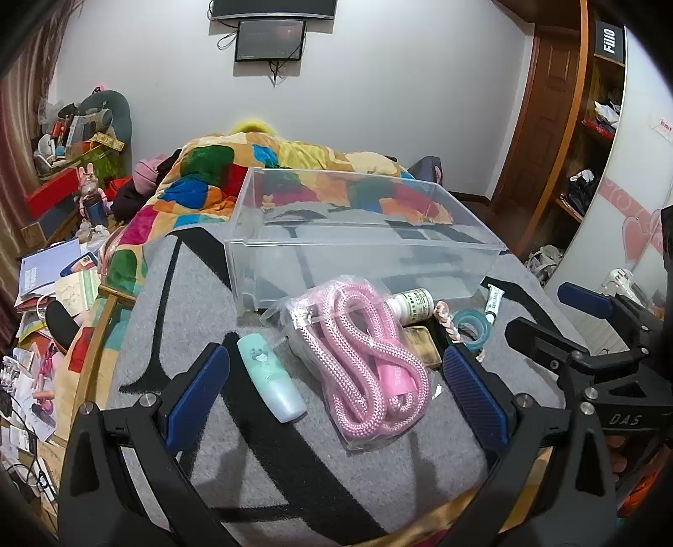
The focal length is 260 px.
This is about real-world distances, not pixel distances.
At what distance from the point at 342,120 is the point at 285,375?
5.811 ft

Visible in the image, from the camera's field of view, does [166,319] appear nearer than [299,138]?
Yes

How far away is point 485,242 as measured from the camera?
249 mm

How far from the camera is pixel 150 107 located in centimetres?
107.4

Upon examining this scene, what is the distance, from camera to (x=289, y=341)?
177 millimetres

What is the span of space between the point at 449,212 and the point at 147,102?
6.034 feet

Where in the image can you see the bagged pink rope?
(370, 362)

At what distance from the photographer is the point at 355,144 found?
1688mm

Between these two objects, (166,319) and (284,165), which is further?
(284,165)

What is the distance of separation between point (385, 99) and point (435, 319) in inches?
70.10

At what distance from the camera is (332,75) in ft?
4.269

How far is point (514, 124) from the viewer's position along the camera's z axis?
65.87 inches

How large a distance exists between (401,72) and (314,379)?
192.2 centimetres

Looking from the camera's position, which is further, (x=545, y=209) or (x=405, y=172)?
(x=545, y=209)

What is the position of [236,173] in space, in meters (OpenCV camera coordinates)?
(-0.283, -0.278, 0.654)

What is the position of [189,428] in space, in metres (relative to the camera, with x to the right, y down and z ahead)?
(-0.048, 0.051, 0.062)

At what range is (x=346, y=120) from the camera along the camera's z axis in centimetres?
155.2

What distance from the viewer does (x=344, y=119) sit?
1541 millimetres
